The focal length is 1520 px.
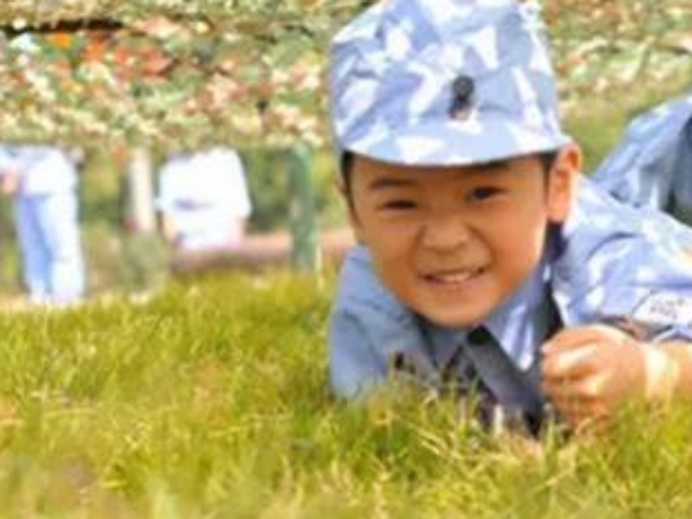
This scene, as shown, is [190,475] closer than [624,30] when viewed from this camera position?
Yes

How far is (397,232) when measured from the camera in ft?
7.96

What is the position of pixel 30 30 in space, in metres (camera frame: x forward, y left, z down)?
(3.59, 0.74, -0.54)

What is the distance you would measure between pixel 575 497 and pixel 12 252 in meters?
28.9

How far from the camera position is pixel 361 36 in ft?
8.05

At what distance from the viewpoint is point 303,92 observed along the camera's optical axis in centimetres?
498

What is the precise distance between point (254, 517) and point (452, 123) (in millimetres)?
1099

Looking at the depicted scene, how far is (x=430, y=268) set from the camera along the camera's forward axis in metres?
2.44

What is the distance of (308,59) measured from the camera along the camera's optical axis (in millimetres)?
4209

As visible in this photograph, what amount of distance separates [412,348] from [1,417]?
2.55 ft

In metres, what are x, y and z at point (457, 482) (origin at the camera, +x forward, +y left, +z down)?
(2.08, -0.15, 0.31)

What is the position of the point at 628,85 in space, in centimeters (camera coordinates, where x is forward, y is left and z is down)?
(678, -127, -78)

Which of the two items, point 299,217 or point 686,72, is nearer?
point 686,72

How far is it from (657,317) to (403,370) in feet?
1.47

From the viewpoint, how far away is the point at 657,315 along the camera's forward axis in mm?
2557

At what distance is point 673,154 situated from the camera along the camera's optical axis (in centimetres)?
403

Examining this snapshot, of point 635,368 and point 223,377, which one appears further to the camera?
point 223,377

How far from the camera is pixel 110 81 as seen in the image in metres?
4.63

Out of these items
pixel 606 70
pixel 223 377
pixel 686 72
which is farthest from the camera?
pixel 686 72

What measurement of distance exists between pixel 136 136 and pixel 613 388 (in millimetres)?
5402

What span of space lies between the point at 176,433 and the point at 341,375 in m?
0.54

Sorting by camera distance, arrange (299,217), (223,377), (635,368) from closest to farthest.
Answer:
(635,368), (223,377), (299,217)

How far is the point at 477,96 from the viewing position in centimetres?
233
